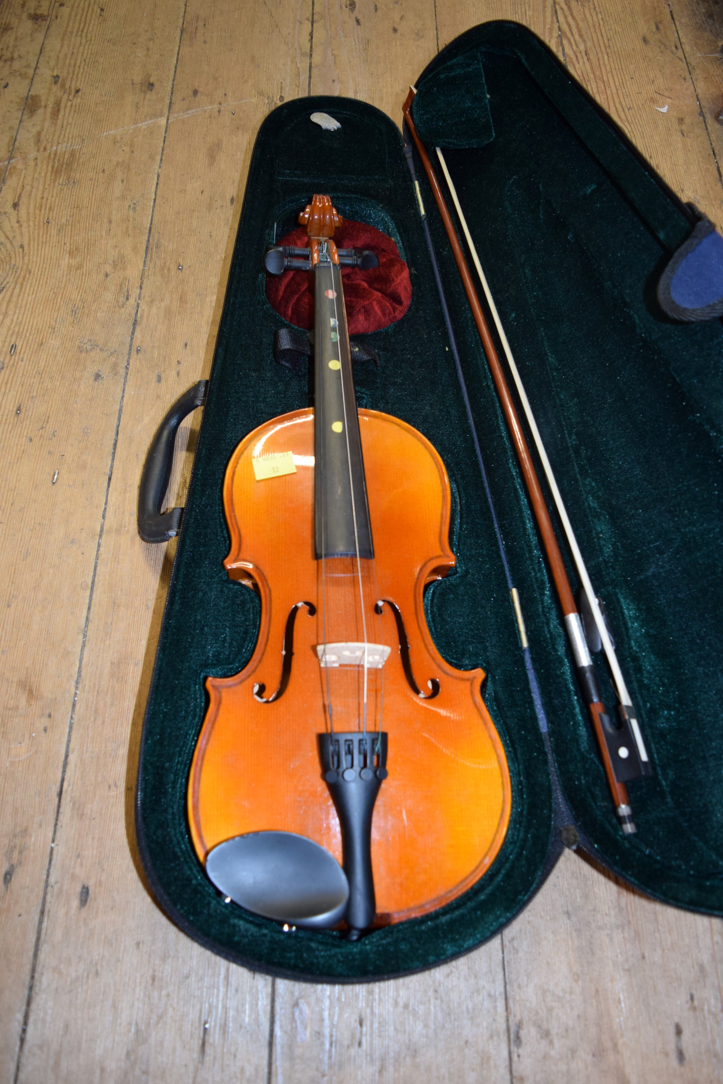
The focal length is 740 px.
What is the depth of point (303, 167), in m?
0.800
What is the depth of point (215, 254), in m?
0.860
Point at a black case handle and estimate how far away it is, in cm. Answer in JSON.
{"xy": [163, 470], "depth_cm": 65.5}
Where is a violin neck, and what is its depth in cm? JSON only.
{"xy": [337, 427], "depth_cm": 59.4}
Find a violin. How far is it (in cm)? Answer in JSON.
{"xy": [345, 661], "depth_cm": 49.8}
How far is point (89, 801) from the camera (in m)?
0.610
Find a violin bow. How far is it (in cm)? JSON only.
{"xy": [608, 737], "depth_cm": 52.4}
